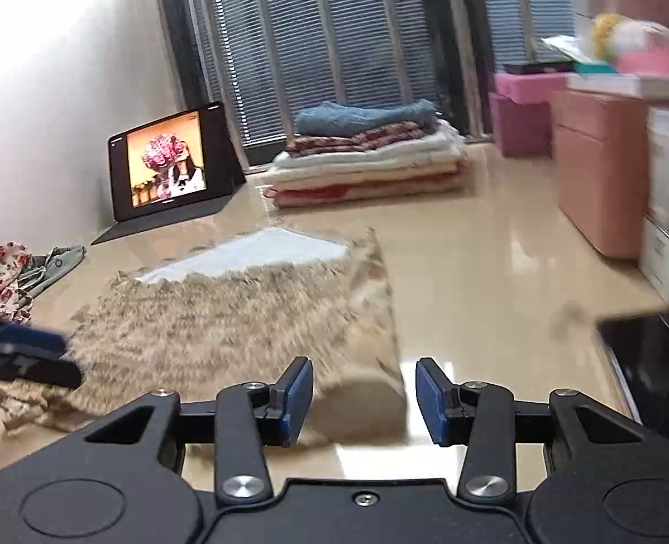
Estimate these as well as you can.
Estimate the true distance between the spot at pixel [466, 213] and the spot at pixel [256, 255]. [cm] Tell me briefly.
Just about 24.1 cm.
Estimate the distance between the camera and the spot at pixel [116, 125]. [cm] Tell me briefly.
Looks like 86.3 cm.
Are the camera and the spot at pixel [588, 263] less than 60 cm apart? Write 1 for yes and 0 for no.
1
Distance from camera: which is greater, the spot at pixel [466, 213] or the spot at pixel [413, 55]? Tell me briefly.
The more distant is the spot at pixel [413, 55].
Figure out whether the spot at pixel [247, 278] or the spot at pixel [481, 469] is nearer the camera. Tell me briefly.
The spot at pixel [481, 469], by the look of it.
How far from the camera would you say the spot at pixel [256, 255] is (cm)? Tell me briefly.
About 46.5 cm from the camera.
